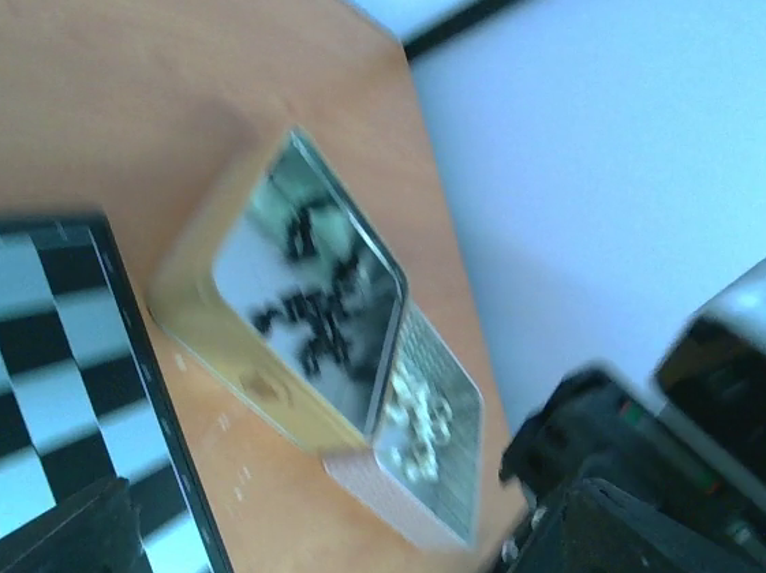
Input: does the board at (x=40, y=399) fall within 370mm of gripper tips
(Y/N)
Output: Y
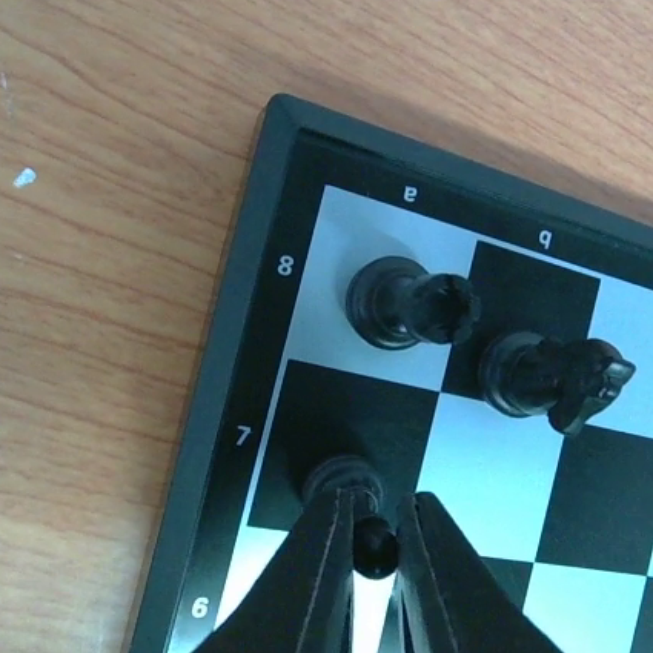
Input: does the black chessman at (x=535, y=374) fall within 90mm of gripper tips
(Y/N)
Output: Y
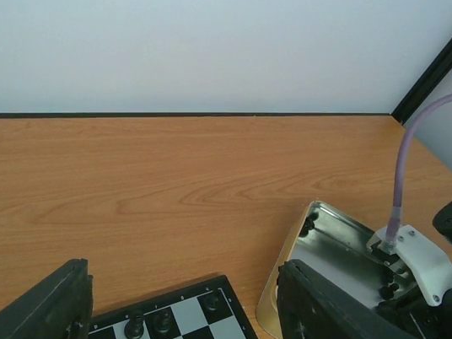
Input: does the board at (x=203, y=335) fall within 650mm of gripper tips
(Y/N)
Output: Y
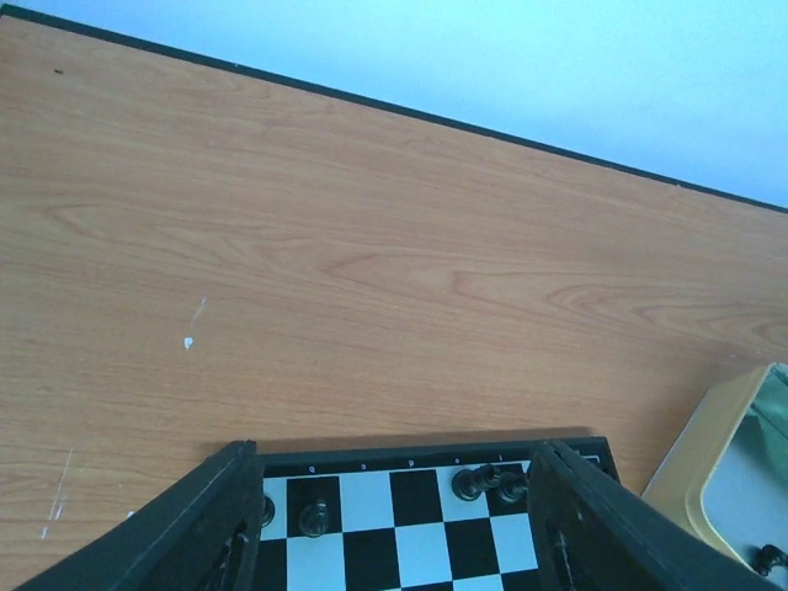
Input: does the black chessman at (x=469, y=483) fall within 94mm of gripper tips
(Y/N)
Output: N
